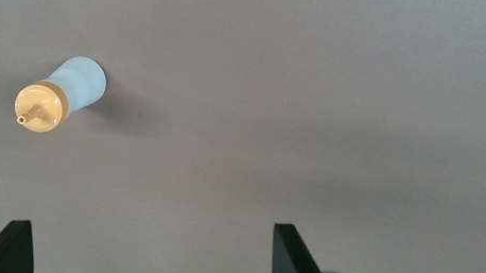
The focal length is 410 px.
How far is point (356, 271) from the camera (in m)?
0.625
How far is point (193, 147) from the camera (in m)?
0.602
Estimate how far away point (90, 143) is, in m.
0.612
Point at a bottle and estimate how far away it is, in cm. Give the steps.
Position in the image: (77, 83)
Edge pixels: (48, 77), (71, 113)
Span in pixels = sqrt((71 - 48)^2 + (113 - 77)^2) = 43 px
Real span: about 4.8 cm
Distance from the camera = focal length * real span / span in pixels = 410 * 4.8 / 43 = 45.8 cm
